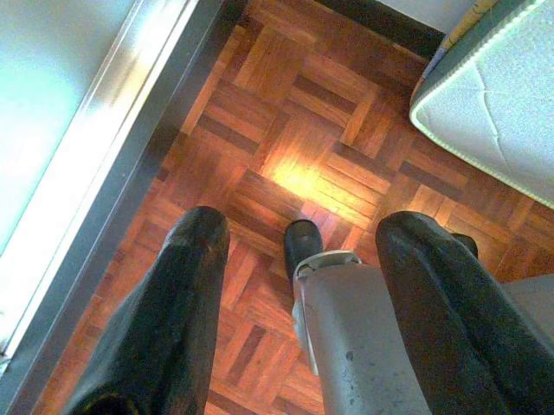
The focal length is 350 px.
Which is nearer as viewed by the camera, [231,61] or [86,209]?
[86,209]

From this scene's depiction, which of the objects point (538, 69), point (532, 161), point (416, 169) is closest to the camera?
point (538, 69)

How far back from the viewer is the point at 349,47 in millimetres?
632

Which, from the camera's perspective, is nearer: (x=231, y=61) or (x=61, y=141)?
(x=61, y=141)

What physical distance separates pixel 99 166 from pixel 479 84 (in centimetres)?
49.8

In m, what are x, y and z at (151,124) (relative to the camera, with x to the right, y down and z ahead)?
(-0.201, -0.128, 0.551)

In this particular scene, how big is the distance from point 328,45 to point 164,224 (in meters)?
0.438

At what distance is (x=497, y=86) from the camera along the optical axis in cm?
36.4

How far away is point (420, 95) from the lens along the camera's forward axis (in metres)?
0.503

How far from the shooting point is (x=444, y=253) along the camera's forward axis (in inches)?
2.90

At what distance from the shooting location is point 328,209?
63.9 centimetres

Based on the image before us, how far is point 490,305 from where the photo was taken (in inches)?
2.45

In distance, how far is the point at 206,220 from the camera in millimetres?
92

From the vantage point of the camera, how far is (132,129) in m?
0.514

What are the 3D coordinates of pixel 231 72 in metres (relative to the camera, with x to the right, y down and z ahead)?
(-0.087, -0.244, 0.637)

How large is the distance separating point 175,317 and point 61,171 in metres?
0.526

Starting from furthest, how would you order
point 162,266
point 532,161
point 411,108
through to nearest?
1. point 411,108
2. point 532,161
3. point 162,266

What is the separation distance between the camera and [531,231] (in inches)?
24.70

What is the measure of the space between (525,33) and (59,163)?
558mm

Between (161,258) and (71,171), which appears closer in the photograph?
(161,258)

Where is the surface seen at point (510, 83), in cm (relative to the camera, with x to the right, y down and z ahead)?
(23.0, -12.4, 35.0)

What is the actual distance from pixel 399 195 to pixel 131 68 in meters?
0.483

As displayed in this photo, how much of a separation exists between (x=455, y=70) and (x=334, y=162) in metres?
0.285
